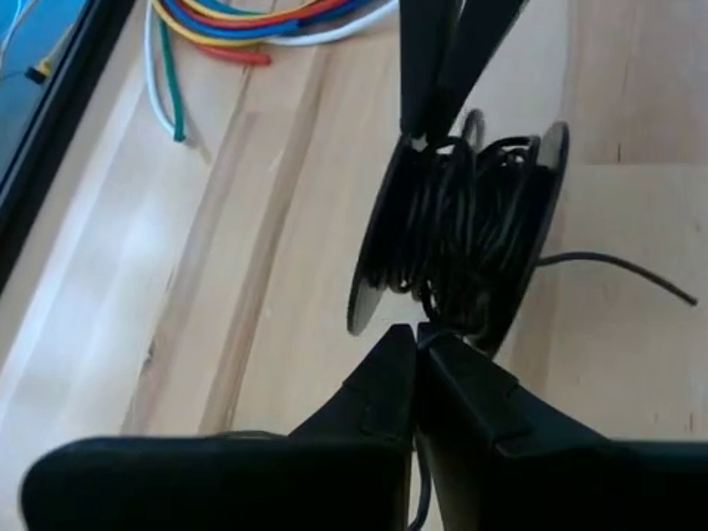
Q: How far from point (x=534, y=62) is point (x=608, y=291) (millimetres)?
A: 102 mm
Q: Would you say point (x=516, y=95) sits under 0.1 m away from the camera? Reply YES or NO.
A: NO
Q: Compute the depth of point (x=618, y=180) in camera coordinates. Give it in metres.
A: 0.163 m
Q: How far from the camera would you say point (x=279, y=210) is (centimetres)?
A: 22.4 cm
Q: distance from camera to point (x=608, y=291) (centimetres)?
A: 15.2 cm
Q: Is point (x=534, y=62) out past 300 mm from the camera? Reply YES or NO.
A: NO
